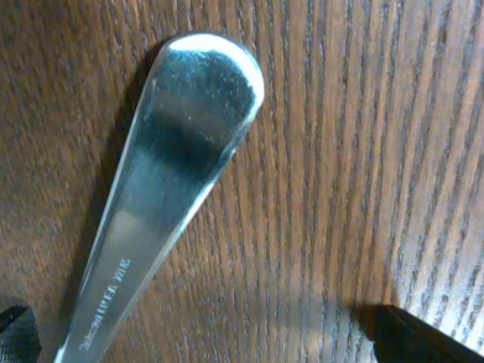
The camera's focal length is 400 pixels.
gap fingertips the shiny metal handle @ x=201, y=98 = 5.5 cm.
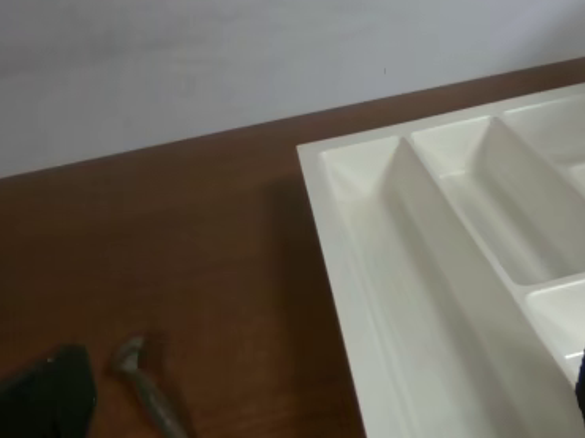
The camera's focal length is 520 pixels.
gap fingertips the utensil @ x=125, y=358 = 27.3 cm.
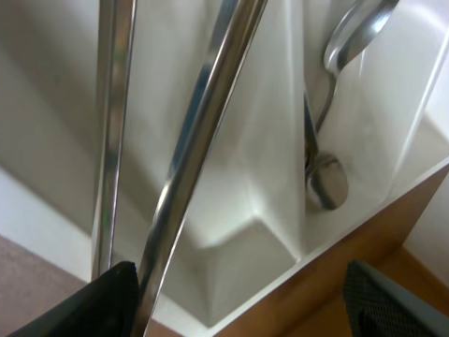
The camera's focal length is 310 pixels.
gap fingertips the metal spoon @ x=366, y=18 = 15.1 cm.
